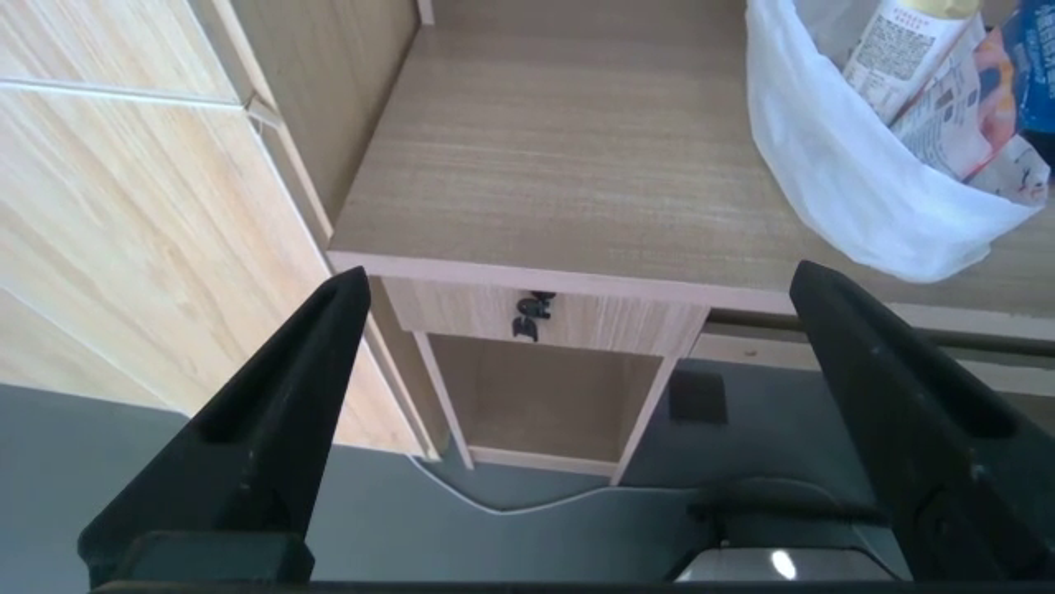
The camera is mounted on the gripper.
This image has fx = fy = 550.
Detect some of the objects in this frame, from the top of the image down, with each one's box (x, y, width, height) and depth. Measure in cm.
- white plastic bag: [747, 0, 296, 282]; 38.4 cm
- light wood cabinet: [0, 0, 447, 457]; 42.7 cm
- light wood cabinet: [328, 0, 727, 482]; 46.1 cm
- white spray can: [842, 0, 139, 125]; 41.9 cm
- wooden drawer cabinet: [384, 277, 323, 79]; 50.6 cm

